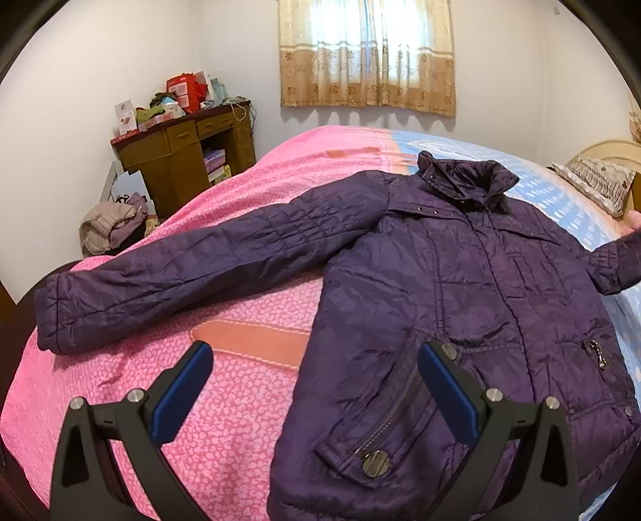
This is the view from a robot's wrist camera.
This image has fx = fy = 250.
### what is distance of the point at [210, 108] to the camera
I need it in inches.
That's 52.5 inches.

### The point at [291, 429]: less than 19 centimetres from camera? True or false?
true

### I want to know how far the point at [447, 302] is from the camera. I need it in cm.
It's about 19.5 centimetres away.

